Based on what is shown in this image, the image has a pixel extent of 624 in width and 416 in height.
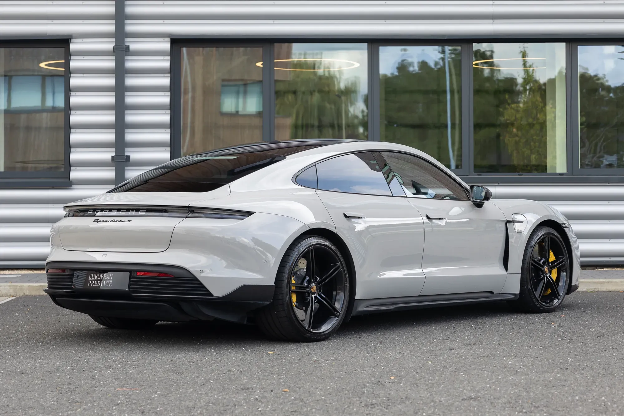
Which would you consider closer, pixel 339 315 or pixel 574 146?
pixel 339 315

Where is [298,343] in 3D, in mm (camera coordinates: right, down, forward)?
(-88, 895, 5406)

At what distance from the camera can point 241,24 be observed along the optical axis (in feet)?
35.7

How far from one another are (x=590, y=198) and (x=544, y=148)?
963 mm

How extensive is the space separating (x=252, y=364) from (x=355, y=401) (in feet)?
3.36

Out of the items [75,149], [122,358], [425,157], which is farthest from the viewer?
[75,149]

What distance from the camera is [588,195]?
1090cm

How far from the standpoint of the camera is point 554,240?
7.29 metres

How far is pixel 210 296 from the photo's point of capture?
4.95 m

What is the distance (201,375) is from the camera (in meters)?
4.40

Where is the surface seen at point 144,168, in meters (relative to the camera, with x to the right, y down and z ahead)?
(-2.20, -0.53, 10.77)

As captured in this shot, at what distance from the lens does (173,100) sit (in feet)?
35.9

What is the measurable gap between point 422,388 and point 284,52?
7698 mm

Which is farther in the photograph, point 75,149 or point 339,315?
point 75,149

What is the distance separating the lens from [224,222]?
5.01m

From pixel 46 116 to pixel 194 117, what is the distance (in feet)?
6.53

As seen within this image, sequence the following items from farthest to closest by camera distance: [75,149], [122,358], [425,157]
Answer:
[75,149]
[425,157]
[122,358]

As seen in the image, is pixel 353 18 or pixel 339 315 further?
pixel 353 18

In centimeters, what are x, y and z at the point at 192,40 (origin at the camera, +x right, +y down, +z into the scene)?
(-161, -225, 1097)

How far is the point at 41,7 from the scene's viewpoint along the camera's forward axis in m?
10.7

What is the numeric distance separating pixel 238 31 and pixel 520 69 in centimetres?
391

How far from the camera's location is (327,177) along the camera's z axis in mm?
5805

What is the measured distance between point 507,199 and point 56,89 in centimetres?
663
